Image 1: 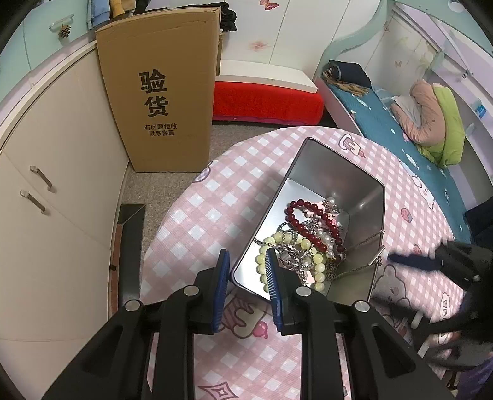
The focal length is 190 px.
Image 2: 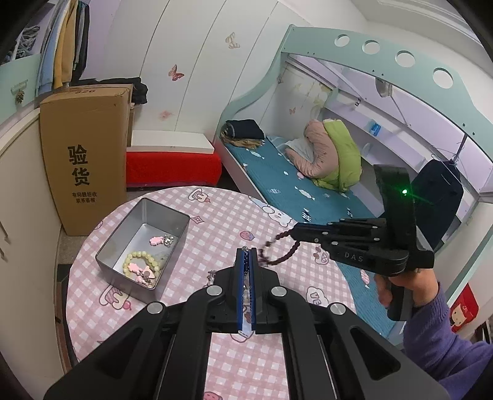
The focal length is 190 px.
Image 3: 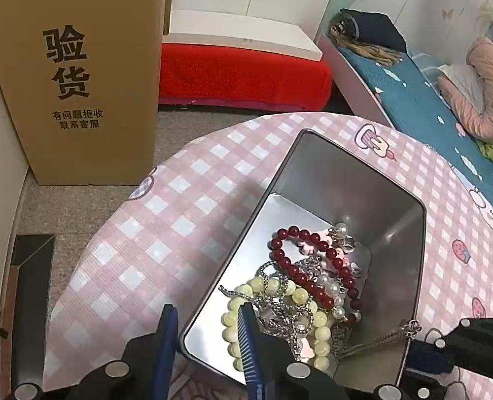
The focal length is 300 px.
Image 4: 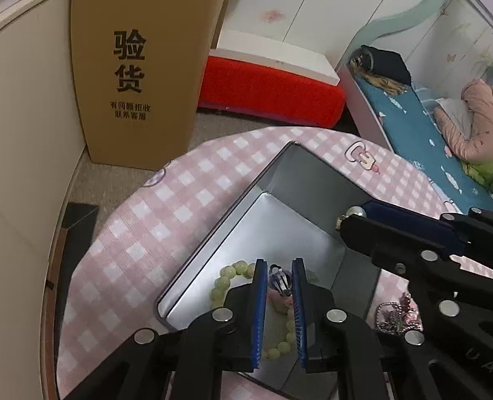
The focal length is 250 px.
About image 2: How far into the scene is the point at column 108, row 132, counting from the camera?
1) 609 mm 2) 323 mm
1

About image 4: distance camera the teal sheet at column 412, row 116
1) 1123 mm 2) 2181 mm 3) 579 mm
1

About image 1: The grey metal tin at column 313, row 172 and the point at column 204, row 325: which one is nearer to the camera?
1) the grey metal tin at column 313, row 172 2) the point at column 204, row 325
2

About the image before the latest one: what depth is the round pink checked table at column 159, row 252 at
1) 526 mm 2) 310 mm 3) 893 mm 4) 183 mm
4

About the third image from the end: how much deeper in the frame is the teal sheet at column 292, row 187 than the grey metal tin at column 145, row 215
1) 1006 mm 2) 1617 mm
1

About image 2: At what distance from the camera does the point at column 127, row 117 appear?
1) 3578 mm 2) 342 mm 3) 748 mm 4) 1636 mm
3

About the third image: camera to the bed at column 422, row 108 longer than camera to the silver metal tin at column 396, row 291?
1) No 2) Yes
2

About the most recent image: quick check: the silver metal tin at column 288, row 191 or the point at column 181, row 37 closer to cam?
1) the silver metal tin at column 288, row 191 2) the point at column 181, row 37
1

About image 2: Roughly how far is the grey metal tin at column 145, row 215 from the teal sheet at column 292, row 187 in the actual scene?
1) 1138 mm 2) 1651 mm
1

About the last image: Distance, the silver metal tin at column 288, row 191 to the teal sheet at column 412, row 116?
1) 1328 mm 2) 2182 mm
1

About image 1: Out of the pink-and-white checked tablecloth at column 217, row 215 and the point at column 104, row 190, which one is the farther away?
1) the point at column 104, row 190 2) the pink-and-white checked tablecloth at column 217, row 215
1

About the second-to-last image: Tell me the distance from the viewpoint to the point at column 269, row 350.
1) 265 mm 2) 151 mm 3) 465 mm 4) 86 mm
4

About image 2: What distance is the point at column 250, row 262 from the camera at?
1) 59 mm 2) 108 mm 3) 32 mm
2

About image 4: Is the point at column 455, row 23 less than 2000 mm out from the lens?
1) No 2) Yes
2

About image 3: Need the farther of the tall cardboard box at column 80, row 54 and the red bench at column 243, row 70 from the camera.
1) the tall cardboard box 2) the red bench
2

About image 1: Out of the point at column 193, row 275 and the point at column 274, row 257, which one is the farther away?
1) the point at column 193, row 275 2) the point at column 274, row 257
1

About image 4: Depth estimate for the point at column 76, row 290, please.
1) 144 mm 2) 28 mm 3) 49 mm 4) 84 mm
1

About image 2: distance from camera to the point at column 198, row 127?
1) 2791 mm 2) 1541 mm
2

